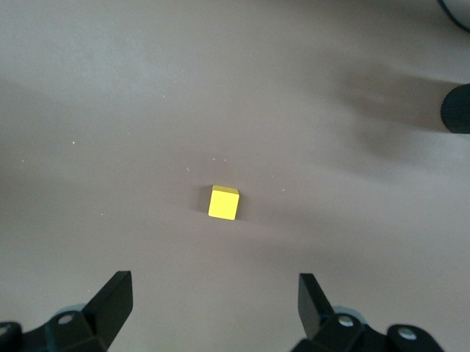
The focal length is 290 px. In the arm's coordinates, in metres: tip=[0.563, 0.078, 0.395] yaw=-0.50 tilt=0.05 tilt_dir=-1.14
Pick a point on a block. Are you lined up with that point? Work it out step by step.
Block: pixel (224, 198)
Spot straight below the gripper: (221, 178)
Error right in the image ~ 0.005 m
Error up in the image ~ -0.032 m
Image right, in the arm's axes = (cos(yaw), sin(yaw)) = (cos(-0.50), sin(-0.50)) = (0.878, -0.479)
Image up, in the arm's axes = (-sin(yaw), cos(yaw)) = (0.479, 0.878)
Move = error right * image right + error up * image up = 0.005 * (0.878, -0.479) + (-0.032) * (0.479, 0.878) = (-0.011, -0.030) m
New position = tip + move = (0.563, 0.078) + (-0.011, -0.030) = (0.552, 0.048) m
Distance to move = sqrt((-0.011)**2 + (-0.030)**2) = 0.032 m
Lined up (within 0.02 m)? 0.032 >= 0.02, so no
